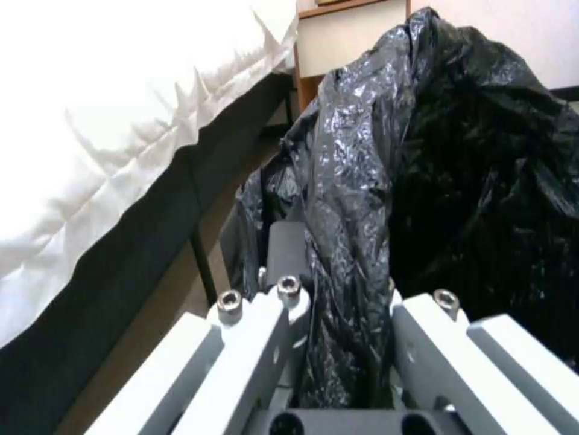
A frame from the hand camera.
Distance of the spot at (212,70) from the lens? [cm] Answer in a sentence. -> Seen from the camera, the spot at (212,70) lies at a depth of 55.5 centimeters.
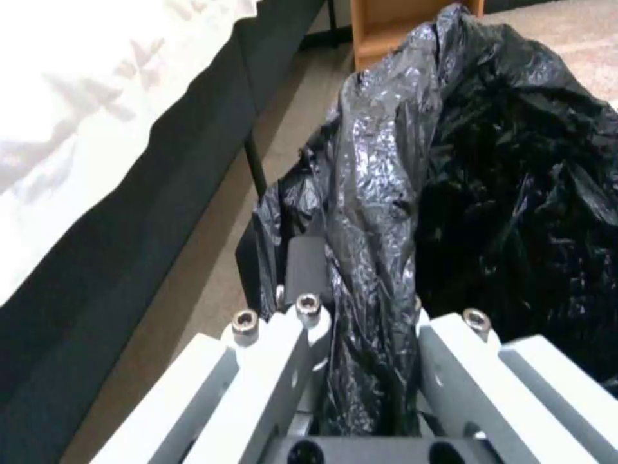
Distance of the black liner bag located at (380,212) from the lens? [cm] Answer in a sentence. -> Seen from the camera, the black liner bag located at (380,212) lies at a depth of 9.7 centimeters.
